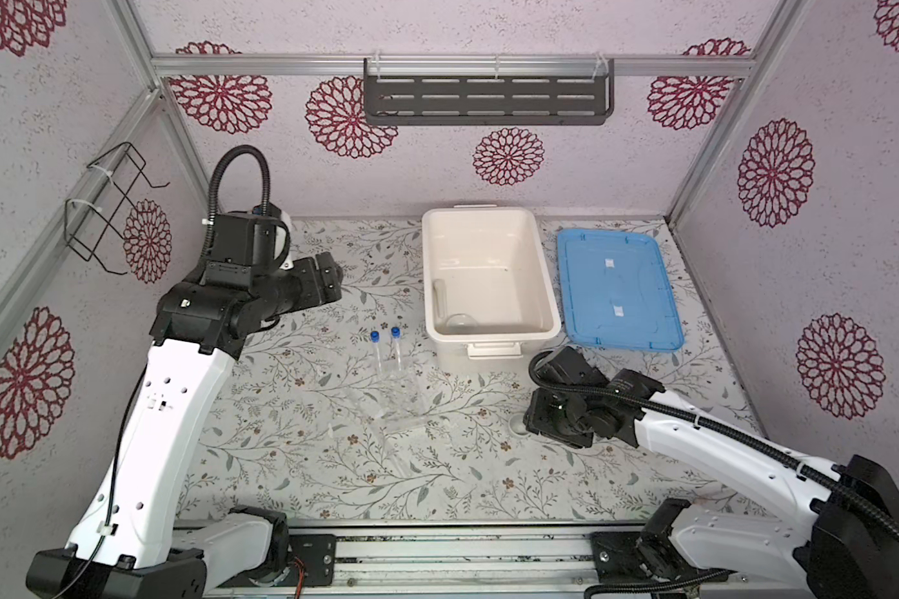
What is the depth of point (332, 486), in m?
0.830
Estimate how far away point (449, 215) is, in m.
1.014
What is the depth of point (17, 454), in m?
0.660
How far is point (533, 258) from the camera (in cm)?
94.5
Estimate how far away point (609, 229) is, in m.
1.231
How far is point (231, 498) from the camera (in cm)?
81.8
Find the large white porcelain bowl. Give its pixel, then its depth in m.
(460, 322), 1.019 m
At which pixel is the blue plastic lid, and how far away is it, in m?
(618, 292), 1.099 m
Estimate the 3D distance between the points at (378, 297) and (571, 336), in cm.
42.8
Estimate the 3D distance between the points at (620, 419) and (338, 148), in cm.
83.7
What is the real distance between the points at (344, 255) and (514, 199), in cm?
46.2
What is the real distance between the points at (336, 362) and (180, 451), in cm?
56.9
